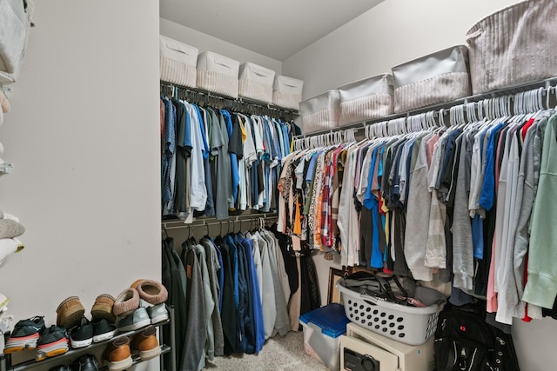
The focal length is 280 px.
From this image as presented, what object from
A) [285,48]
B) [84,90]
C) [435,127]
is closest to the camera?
[84,90]

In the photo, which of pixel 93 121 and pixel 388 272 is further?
pixel 388 272

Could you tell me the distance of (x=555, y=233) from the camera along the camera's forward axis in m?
1.06

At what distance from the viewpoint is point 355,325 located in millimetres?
1866

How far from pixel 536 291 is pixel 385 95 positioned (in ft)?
4.49

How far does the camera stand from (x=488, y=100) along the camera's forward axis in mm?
1447

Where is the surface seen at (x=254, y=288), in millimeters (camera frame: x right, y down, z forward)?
(-196, 843, 2264)

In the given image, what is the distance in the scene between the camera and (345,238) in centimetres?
186

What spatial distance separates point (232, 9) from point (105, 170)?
5.59ft

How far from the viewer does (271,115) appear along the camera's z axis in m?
2.83

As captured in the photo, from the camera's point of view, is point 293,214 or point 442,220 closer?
point 442,220

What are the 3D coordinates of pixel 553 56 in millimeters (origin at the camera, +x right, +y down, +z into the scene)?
(1209, -571, 1214)

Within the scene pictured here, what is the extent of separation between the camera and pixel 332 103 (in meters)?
2.29

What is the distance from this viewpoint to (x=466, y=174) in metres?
1.34

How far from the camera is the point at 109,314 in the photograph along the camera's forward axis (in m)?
1.08

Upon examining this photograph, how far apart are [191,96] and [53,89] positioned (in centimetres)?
119

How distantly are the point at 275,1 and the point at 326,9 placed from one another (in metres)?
0.44

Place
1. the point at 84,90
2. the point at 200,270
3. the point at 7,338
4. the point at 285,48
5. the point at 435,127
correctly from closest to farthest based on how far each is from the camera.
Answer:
1. the point at 7,338
2. the point at 84,90
3. the point at 435,127
4. the point at 200,270
5. the point at 285,48

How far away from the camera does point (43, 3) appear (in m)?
1.16

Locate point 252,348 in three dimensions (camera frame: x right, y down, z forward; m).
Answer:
(-0.20, 1.29, 2.17)

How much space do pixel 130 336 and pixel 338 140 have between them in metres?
1.91

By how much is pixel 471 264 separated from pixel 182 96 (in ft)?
7.35

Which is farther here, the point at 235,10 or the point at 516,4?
the point at 235,10
